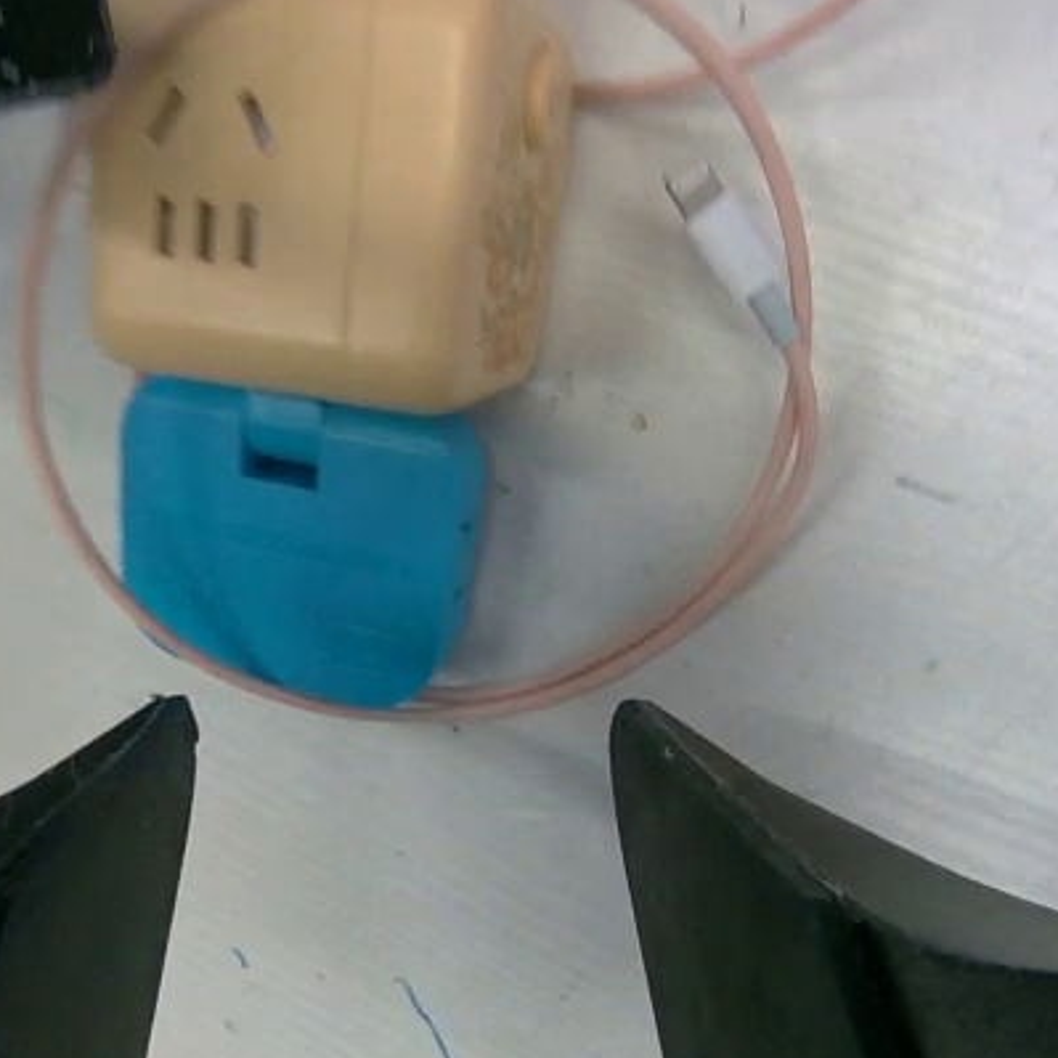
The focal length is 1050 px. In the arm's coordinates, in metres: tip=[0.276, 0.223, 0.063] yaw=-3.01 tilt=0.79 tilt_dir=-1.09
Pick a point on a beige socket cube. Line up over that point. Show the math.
Beige socket cube: pixel (327, 186)
Spot straight below the gripper: (496, 655)
Error right in the picture ≈ -0.007 m
Error up in the picture ≈ 0.072 m
Picture right, in the arm's axes = (cos(yaw), sin(yaw)) = (cos(-3.01), sin(-3.01)) = (-0.991, -0.131)
Picture up, in the arm's axes = (-sin(yaw), cos(yaw)) = (0.131, -0.991)
Move = error right × picture right + error up × picture up = -0.007 × (-0.991, -0.131) + 0.072 × (0.131, -0.991) = (0.016, -0.070) m
Target = tip + move = (0.276, 0.223) + (0.016, -0.070) = (0.292, 0.153) m
Distance to move = √(0.016² + (-0.070)²) = 0.072 m
Already lined up (within 0.02 m)? 0.072 ≥ 0.02, so no
